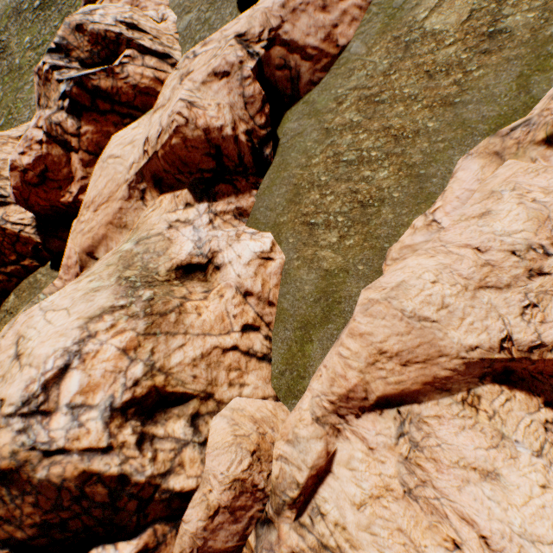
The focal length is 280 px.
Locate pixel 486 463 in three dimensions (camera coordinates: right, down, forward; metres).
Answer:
(4.34, 3.86, 5.71)

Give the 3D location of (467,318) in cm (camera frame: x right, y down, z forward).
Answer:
(445, 97, 642)

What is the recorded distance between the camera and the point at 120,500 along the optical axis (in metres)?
7.15

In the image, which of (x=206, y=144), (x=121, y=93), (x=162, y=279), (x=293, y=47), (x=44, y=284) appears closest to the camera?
(x=162, y=279)

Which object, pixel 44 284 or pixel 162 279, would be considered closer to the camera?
pixel 162 279

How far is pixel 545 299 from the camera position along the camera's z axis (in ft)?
19.1

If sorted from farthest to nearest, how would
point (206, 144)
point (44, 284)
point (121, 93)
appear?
point (44, 284) → point (121, 93) → point (206, 144)

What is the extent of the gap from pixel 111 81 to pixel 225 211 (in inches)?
568

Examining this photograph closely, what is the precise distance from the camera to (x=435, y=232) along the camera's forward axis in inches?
341

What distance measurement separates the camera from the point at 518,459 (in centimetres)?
556

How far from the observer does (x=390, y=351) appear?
6969 mm

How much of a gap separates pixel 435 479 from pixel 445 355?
8.68ft

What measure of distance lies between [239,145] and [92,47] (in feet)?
53.1

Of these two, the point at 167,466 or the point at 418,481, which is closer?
the point at 418,481

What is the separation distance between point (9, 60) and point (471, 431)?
65459 mm

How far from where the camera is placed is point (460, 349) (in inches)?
251

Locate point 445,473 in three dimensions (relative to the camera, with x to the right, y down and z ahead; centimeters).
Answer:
(364, 425, 596)

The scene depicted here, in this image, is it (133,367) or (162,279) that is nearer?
(133,367)

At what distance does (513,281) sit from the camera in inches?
243

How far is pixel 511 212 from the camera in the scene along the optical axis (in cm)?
660

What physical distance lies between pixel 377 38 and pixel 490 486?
16.8 m

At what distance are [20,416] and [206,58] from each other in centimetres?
1648

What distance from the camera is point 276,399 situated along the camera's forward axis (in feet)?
33.1
